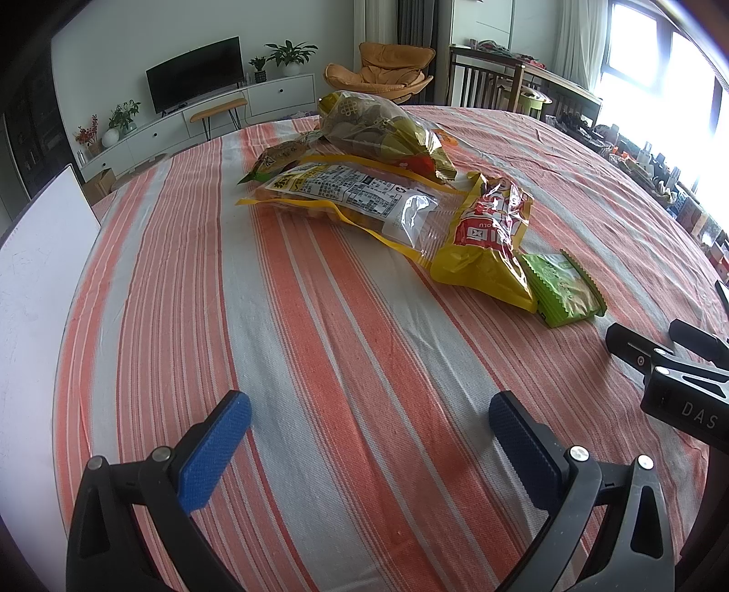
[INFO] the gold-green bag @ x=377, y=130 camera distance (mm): 172
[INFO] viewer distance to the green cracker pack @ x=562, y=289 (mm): 135
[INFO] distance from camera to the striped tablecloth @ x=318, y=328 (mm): 132
